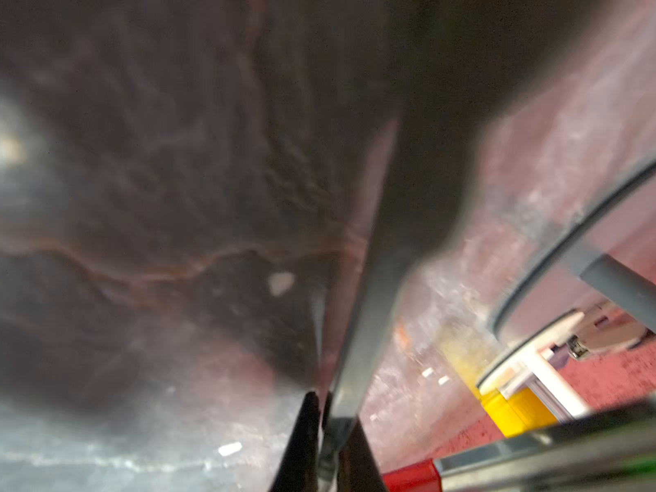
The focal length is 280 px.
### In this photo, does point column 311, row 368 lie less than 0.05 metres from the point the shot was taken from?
No.

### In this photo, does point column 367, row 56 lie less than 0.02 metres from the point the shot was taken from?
No.

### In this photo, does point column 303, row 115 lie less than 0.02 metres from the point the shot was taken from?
No.

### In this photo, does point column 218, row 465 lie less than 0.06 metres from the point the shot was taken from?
No.

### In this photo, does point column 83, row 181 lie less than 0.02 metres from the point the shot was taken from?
No.

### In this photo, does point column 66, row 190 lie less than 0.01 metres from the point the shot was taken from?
No.

